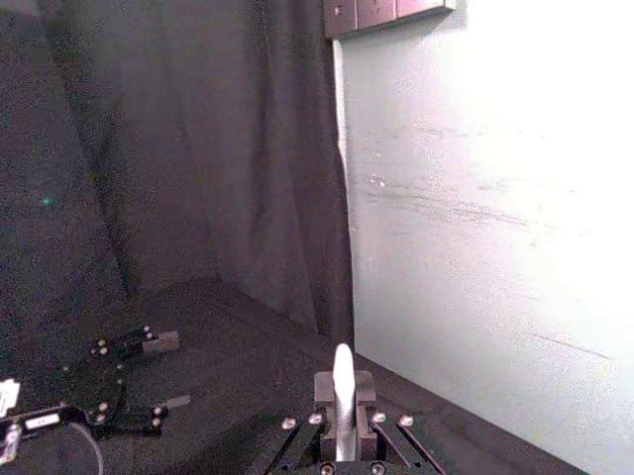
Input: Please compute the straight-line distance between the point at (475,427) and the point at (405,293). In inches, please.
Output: 18.2 inches
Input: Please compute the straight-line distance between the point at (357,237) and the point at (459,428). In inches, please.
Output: 21.9 inches
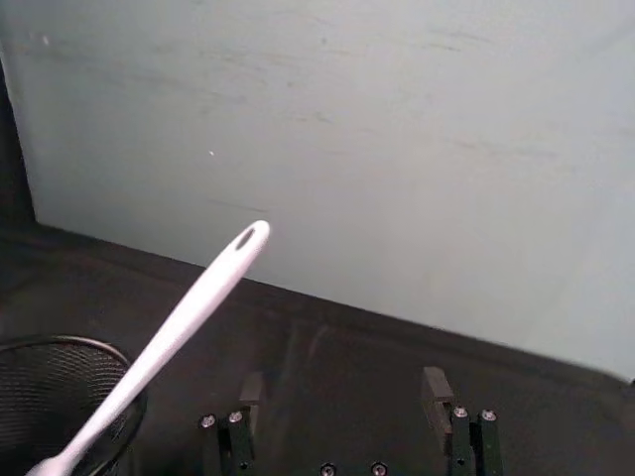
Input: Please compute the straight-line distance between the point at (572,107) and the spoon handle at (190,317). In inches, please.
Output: 25.0 inches
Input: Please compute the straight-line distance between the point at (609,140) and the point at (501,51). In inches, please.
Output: 8.3 inches
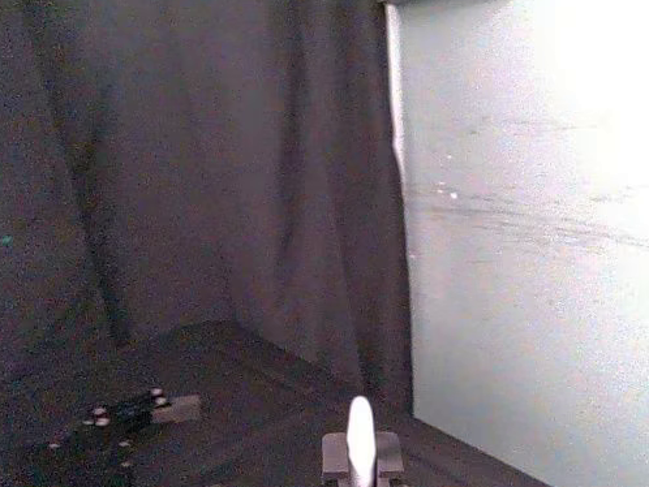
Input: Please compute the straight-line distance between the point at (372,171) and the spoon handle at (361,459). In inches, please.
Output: 28.5 inches
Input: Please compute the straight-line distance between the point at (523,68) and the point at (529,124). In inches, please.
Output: 2.9 inches
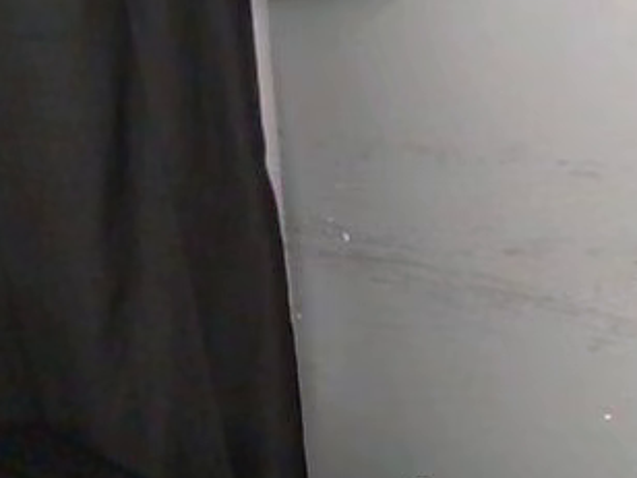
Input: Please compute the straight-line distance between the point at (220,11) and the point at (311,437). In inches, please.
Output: 21.5 inches
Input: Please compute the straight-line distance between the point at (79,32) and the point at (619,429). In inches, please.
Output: 27.0 inches
